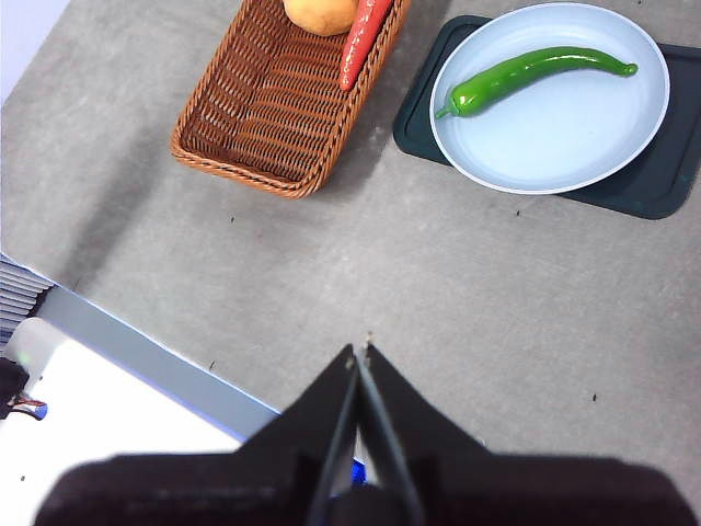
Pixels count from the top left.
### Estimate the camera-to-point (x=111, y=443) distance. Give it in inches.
about 19.8 inches

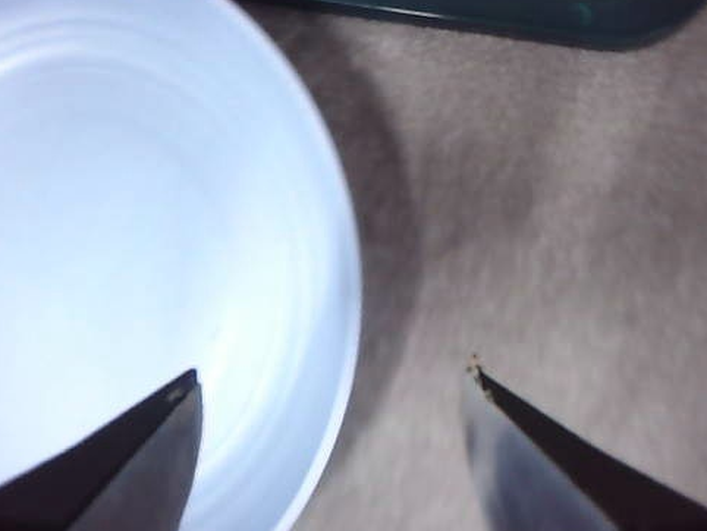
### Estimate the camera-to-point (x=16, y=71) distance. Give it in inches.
about 8.2 inches

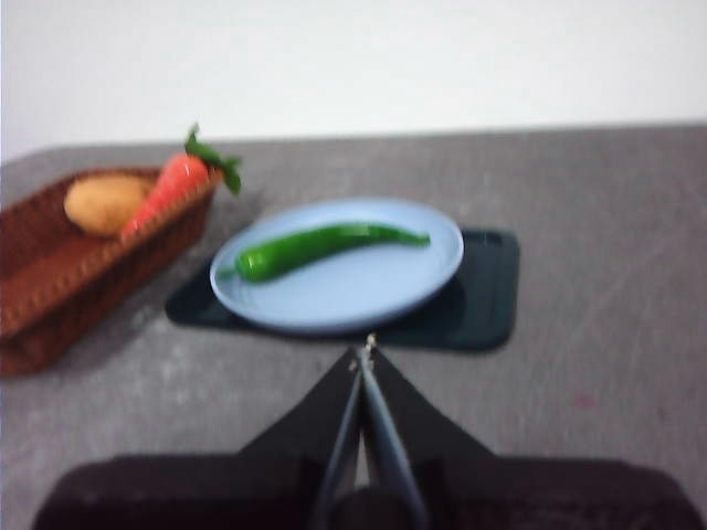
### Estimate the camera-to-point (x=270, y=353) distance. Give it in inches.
about 13.6 inches

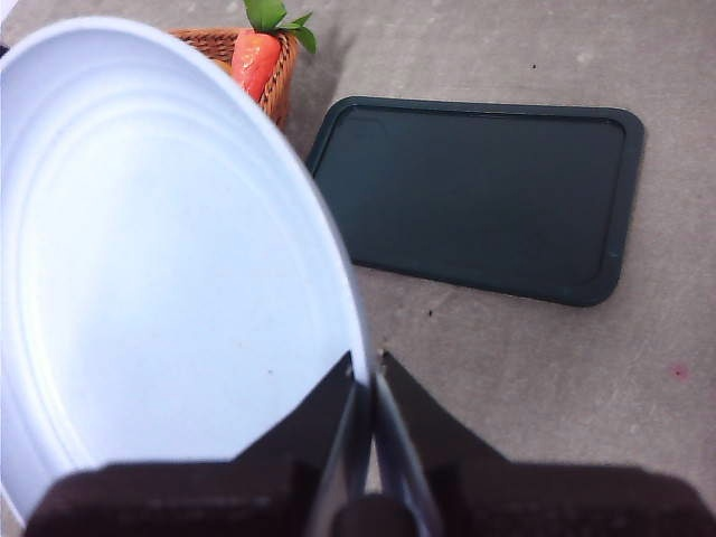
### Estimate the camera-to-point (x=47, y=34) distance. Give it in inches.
about 6.4 inches

